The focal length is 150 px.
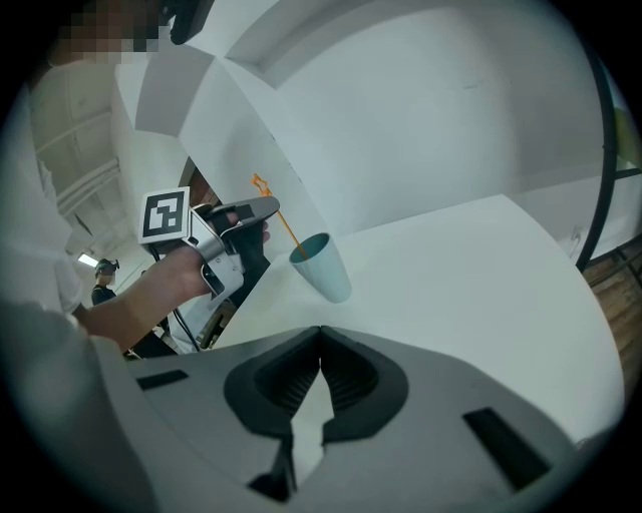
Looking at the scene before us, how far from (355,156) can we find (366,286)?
304 mm

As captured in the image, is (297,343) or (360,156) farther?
(360,156)

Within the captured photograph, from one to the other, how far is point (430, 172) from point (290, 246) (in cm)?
52.3

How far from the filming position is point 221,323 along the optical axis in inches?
31.41

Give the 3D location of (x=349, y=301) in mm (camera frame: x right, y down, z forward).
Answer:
(52, 86, 273)

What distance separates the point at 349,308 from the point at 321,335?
17.6 centimetres

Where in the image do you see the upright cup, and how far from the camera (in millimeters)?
[323, 266], 229 millimeters

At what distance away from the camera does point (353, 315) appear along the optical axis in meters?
0.245

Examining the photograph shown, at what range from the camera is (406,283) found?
236 mm

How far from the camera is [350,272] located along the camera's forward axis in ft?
1.094

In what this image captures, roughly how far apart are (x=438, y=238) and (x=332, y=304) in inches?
10.02

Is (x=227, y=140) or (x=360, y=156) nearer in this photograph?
(x=360, y=156)

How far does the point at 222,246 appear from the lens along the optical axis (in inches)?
6.56

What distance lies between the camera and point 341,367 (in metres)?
0.080

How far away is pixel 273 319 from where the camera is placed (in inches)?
13.34

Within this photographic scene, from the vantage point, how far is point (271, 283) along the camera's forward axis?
0.478m

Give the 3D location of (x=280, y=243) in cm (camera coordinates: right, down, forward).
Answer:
(-17.0, -4.6, 61.3)

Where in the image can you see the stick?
[284, 222]
